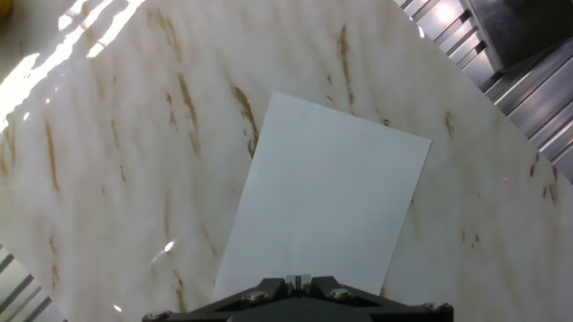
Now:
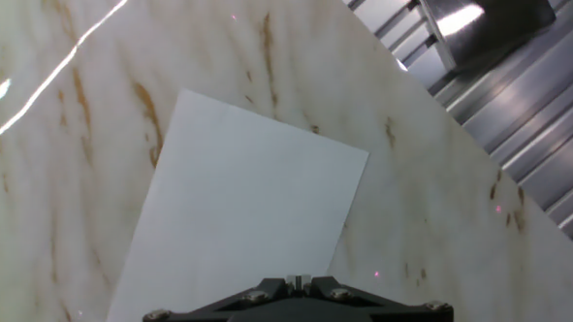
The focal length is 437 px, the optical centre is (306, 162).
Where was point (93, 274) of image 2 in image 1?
[201, 246]
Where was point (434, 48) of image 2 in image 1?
[484, 52]
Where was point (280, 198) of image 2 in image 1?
[357, 179]
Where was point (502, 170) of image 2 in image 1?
[539, 152]
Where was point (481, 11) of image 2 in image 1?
[521, 21]
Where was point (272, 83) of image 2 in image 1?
[349, 85]
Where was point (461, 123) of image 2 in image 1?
[506, 114]
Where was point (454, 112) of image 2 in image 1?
[500, 105]
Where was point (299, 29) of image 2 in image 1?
[371, 39]
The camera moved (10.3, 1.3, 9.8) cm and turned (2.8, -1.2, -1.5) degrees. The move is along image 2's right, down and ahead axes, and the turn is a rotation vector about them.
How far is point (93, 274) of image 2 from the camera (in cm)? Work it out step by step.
Same point in image 1: (201, 246)
Lens distortion: small
With the camera's turn undone = (201, 246) rotated by (-2.8, 1.2, 1.5) degrees = (207, 265)
Disparity in x = 207 - 93 = 114 px
Pixels from centre = 207 - 306 = -99 px
Depth = (focal length * move right - pixels from centre * move ahead) / disparity = (437 * 10.3 - (-99) * 9.8) / 114 = (4501.1 - (-970.2)) / 114 = 5471.3 / 114 = 48.0 cm
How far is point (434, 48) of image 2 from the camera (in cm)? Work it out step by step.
Same point in image 1: (484, 52)
Lens distortion: small
With the camera's turn undone = (484, 52) rotated by (-2.8, 1.2, 1.5) degrees = (495, 78)
Disparity in x = 495 - 434 = 61 px
Pixels from centre = 495 - 306 = 189 px
Depth = (focal length * move right - pixels from centre * move ahead) / disparity = (437 * 10.3 - 189 * 9.8) / 61 = (4501.1 - 1852.2) / 61 = 2648.9 / 61 = 43.4 cm
